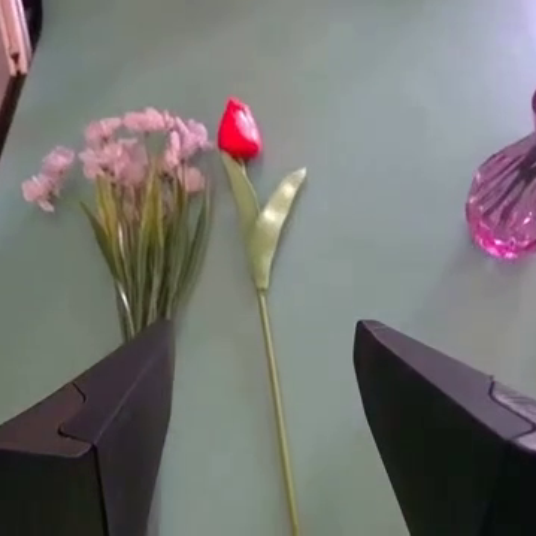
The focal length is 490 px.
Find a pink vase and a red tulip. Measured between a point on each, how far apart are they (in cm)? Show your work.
Pink vase: pixel (532, 187), depth: about 26.1 cm
Red tulip: pixel (236, 129), depth: about 36.5 cm
Offset in the image plane: about 17.0 cm
Depth offset = 36.5 - 26.1 = 10.4 cm
Distance = sqrt(offset in the image plane^2 + depth offset^2) = sqrt(17.0^2 + 10.4^2) = 19.9 cm
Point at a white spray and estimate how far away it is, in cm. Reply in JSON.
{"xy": [129, 163], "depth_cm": 35.2}
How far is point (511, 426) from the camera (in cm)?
6.1
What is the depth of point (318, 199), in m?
0.35
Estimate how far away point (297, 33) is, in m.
0.44
